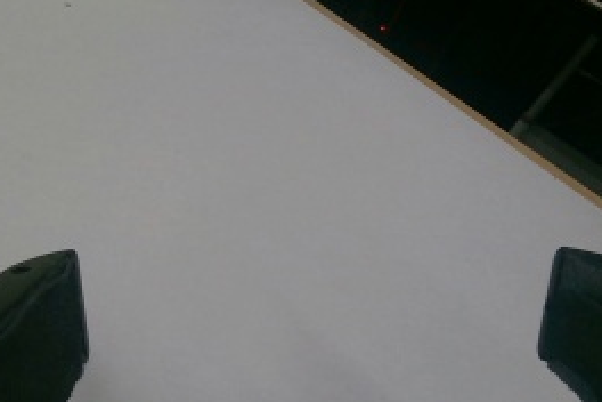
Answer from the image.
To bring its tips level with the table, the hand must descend 0.058m.
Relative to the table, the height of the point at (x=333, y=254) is 0.000m.
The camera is 0.128m above the table.
